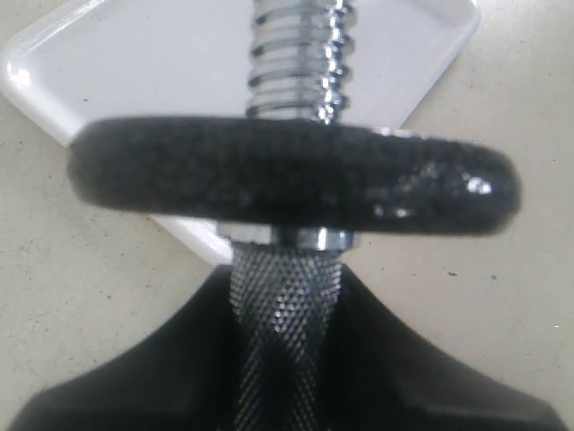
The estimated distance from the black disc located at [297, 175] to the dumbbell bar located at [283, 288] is 3.2 cm.
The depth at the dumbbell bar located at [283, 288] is 8.8 cm.
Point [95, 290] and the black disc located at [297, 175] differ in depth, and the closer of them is the black disc located at [297, 175].
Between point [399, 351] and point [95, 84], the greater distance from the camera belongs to point [95, 84].
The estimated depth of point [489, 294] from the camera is 22.7 cm.
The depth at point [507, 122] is 27.8 cm.
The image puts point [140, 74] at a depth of 27.5 cm.
